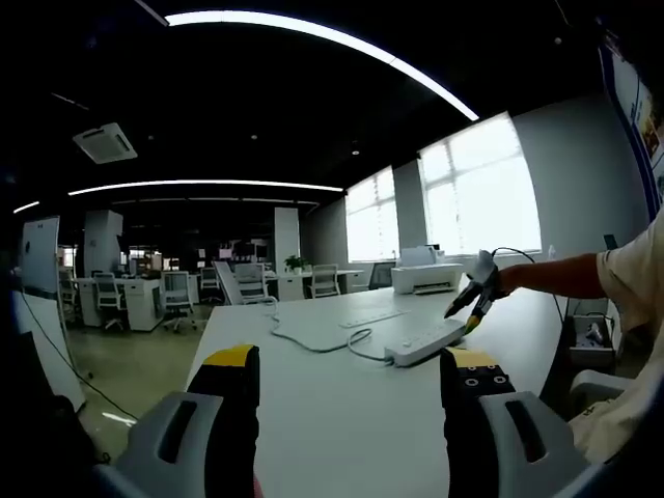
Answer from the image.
estimated depth of the strip at (425, 340): 0.41 meters
estimated depth of the spot at pixel (411, 104): 2.28 meters
estimated depth of the spot at pixel (507, 237): 2.17 meters
estimated depth of the spot at pixel (433, 241): 3.17 meters
estimated depth of the spot at pixel (287, 356): 0.44 meters
estimated depth of the spot at pixel (334, 293): 3.54 meters
